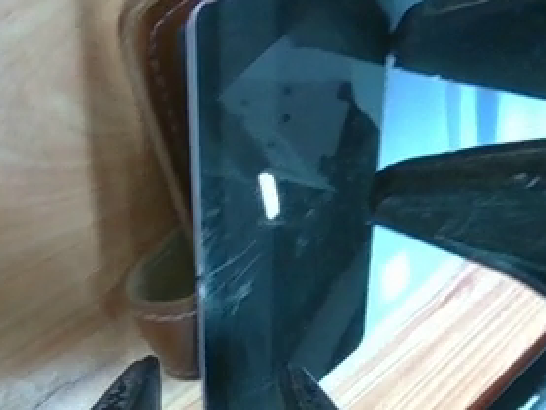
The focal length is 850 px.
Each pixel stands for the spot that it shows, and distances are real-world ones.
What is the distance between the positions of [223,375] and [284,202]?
3.2 cm

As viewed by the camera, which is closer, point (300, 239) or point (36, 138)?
point (36, 138)

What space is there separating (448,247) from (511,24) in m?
0.04

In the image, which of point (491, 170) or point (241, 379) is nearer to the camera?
point (491, 170)

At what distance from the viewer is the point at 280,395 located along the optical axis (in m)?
0.13

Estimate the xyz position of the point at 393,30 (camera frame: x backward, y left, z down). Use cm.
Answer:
(-15.8, -2.1, -3.1)

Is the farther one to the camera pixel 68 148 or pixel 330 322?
pixel 330 322

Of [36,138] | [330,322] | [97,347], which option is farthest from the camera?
[330,322]

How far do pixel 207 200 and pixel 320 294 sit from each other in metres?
0.04

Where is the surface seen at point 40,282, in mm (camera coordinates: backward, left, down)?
(-135, 38, 13)

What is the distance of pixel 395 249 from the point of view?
186mm

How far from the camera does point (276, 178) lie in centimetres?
14.6

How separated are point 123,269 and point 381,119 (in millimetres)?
57

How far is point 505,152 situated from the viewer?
13.0 centimetres

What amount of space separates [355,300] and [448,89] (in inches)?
1.86

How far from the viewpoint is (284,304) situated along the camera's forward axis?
158 millimetres

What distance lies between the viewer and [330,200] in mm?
160

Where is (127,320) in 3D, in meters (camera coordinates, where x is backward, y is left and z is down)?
(-0.152, 0.026, 0.021)

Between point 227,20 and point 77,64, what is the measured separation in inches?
0.90

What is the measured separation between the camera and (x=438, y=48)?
156mm

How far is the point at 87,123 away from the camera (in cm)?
13.1

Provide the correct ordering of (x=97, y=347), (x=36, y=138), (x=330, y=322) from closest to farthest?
(x=36, y=138) → (x=97, y=347) → (x=330, y=322)

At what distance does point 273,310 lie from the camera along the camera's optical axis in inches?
6.11
